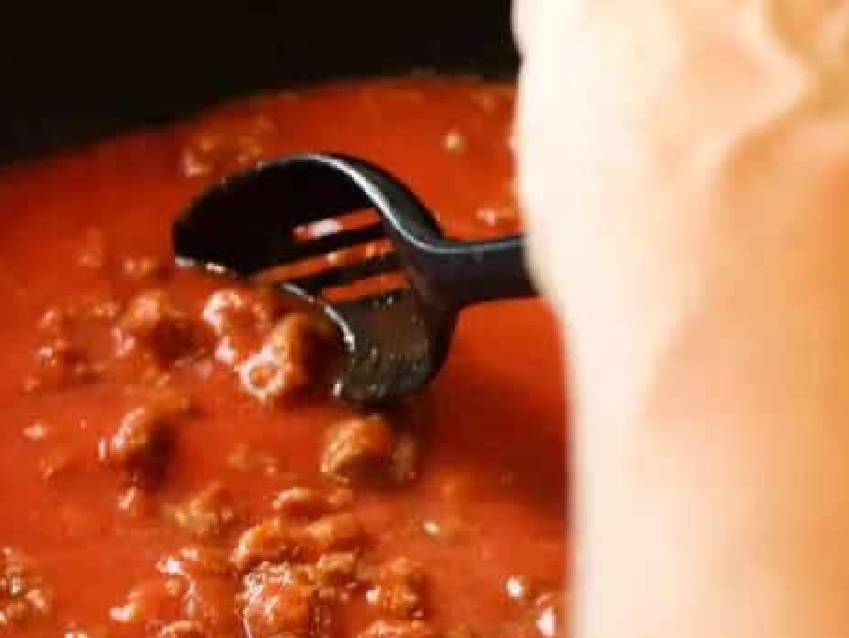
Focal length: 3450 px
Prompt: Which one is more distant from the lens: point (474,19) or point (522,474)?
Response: Point (474,19).

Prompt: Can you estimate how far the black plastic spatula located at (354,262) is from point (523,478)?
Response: ~2.9 inches.

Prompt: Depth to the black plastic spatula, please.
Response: ~33.8 inches.

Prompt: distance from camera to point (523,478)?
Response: ~32.5 inches.

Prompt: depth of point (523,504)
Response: ~32.2 inches.

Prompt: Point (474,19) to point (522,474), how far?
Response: ~7.1 inches.

